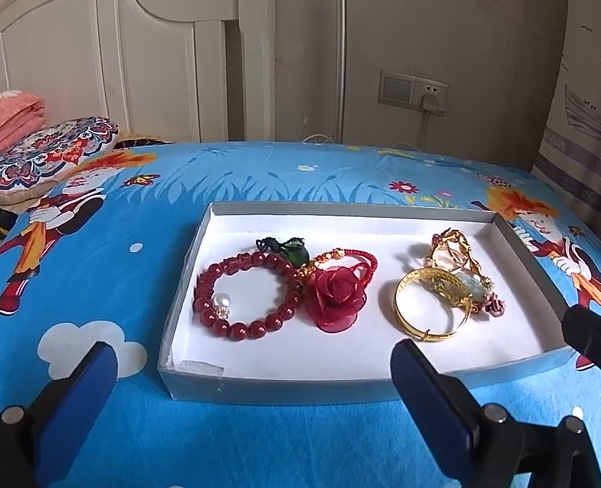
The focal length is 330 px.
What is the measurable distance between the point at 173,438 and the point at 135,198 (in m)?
0.279

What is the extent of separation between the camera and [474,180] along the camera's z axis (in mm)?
451

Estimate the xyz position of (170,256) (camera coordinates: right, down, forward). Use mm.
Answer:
(-109, 11, 267)

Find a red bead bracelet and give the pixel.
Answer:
[242, 294]

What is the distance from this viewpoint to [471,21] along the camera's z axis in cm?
59.4

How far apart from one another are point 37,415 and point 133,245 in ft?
0.792

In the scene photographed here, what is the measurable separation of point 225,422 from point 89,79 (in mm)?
1051

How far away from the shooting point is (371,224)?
0.296 m

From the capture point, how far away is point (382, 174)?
427 millimetres

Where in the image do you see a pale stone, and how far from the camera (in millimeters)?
(474,286), 231 millimeters

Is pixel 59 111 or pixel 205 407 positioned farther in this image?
pixel 59 111

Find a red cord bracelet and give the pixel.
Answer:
(363,261)

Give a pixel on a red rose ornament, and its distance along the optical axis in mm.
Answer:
(336, 299), 210 mm

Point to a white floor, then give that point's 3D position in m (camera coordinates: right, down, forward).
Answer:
(314, 353), at (0.010, 0.068, 0.198)

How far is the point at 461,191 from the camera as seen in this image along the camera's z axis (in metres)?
0.414

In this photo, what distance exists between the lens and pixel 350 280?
0.219 meters

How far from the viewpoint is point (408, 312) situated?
0.230 meters

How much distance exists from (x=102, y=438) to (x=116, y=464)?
0.72 inches

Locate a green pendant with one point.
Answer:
(291, 248)

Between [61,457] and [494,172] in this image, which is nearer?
[61,457]

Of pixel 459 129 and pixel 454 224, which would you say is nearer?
pixel 454 224

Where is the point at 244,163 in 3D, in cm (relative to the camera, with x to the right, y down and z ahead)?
(-7.2, -10.6, 42.3)

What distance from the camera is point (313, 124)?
0.826 metres
